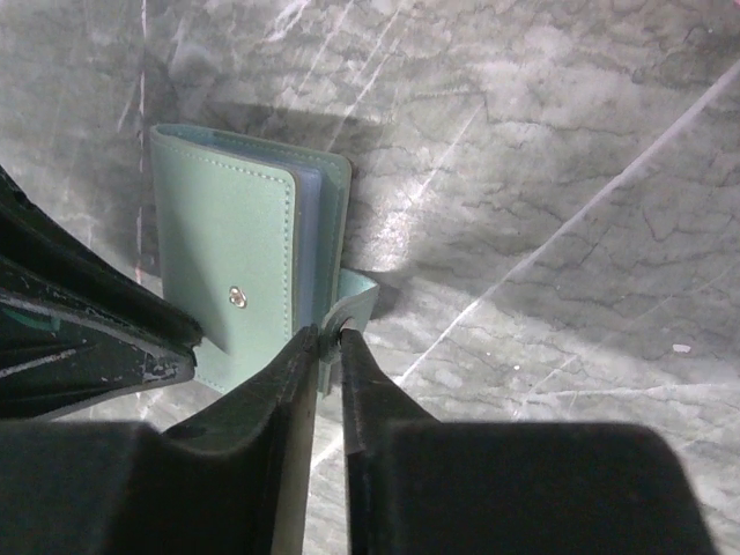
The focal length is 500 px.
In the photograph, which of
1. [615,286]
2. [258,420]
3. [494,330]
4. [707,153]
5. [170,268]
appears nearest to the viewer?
[258,420]

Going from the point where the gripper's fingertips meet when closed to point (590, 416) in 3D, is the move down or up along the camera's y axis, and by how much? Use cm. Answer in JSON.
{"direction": "down", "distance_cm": 2.8}

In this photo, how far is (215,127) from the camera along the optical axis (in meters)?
0.188

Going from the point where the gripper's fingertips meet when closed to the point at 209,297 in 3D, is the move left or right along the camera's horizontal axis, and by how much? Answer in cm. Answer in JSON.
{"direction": "left", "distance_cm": 4.8}

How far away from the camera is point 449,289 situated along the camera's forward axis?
17.3 cm

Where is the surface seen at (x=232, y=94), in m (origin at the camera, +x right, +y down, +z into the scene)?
(-0.050, -0.067, 0.180)

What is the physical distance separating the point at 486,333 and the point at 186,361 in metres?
0.108

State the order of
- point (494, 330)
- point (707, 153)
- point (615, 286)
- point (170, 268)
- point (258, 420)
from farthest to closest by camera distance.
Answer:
point (170, 268), point (494, 330), point (615, 286), point (707, 153), point (258, 420)

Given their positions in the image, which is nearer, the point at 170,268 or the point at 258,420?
the point at 258,420

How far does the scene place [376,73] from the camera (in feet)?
0.515

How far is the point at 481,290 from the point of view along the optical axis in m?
0.169

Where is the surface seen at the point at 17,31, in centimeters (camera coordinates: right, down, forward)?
(-15.7, -10.9, 21.3)

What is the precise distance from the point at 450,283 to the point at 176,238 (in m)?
0.102

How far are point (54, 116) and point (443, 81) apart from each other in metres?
0.183

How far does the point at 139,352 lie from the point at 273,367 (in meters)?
0.089

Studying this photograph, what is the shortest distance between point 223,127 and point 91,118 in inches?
2.88

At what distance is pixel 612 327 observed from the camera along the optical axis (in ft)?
0.511

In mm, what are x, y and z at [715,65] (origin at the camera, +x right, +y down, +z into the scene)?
(83, -51, 123)

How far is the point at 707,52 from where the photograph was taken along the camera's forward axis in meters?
0.123

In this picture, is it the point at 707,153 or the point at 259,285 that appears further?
the point at 259,285

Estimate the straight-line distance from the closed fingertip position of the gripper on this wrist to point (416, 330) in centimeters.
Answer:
4.6

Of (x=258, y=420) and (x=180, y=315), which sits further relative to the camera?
(x=180, y=315)

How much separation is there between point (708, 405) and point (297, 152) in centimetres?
15.1

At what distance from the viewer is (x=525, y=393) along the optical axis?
17.6 cm

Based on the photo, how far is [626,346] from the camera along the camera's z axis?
156 millimetres

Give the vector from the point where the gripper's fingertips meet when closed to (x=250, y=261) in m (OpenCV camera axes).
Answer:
(-0.028, -0.023, 0.018)

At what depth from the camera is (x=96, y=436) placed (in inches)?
1.28
